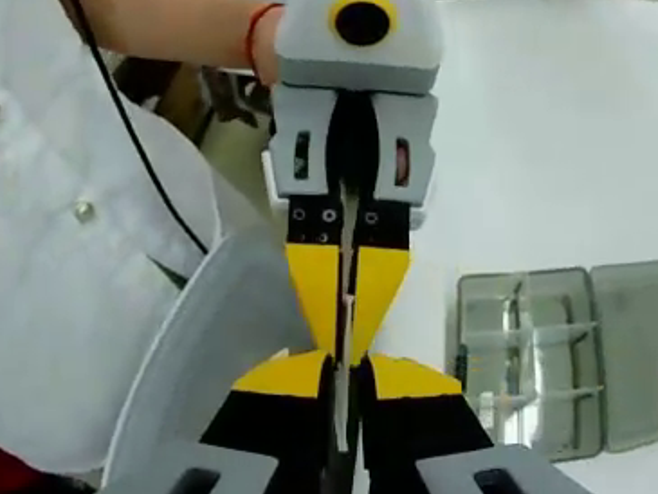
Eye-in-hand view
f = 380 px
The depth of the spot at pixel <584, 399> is twenty-four centimetres.
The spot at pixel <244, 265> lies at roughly twenty-six centimetres from the camera.
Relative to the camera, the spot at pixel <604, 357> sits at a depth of twenty-three centimetres.
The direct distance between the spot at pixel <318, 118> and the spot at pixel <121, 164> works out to fifteen centimetres.
